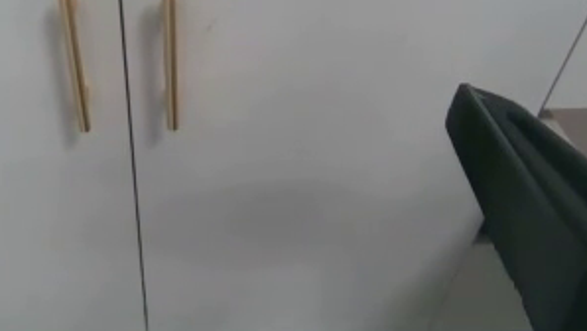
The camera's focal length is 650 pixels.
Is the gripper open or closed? Can't tell from this view
Q: distance between the white cabinet doors seen at (129, 113) and the point at (209, 235)? I need it in millimeters. Format: JSON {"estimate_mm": 223}
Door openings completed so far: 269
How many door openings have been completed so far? 269 door openings
Need the farther of the point at (251, 237) and the white cabinet doors seen at (129, 113) from the camera. Format: JSON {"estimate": "point at (251, 237)"}
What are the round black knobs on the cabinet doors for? The doors don't have round black knobs; they have slim, straight gold-coloured bar handles.
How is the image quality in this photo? Slightly soft and dim
